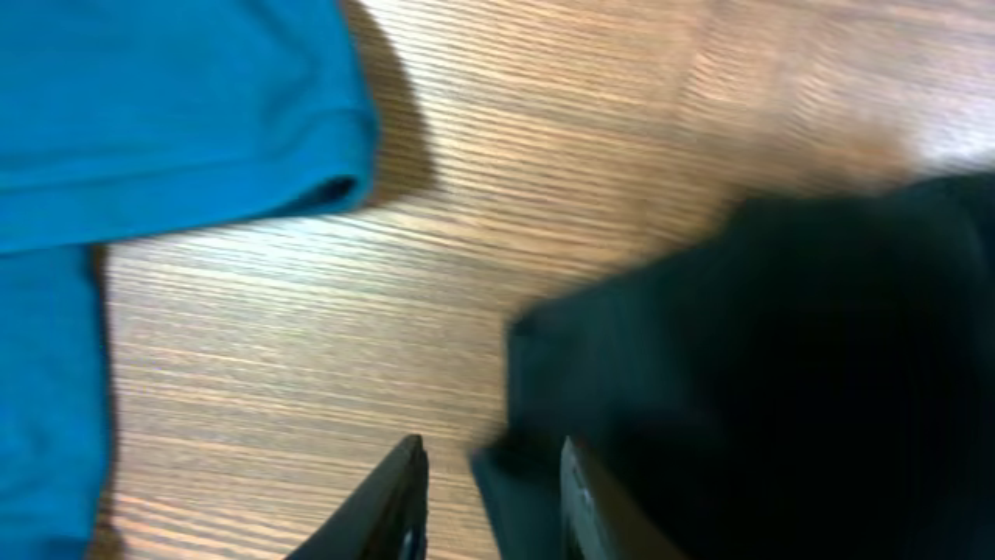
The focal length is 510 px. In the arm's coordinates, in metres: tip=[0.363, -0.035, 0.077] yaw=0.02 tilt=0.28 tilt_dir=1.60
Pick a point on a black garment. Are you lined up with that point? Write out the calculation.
Black garment: pixel (778, 343)
Spot straight below the gripper: (496, 333)
Offset right in the picture ~ 0.103 m
Offset up in the picture ~ -0.003 m
Picture right, in the arm's axes = (cos(yaw), sin(yaw)) = (cos(0.02), sin(0.02)) = (1.000, 0.020)
Picture up, in the arm's axes = (-sin(yaw), cos(yaw)) = (-0.020, 1.000)
Move = offset right * picture right + offset up * picture up = 0.103 * (1.000, 0.020) + (-0.003) * (-0.020, 1.000) = (0.103, -0.001) m
New position = tip + move = (0.363, -0.035) + (0.103, -0.001) = (0.466, -0.036) m
Length of the move = sqrt(0.103**2 + (-0.001)**2) = 0.103 m
Lined up (within 0.02 m)? 0.103 >= 0.02, so no
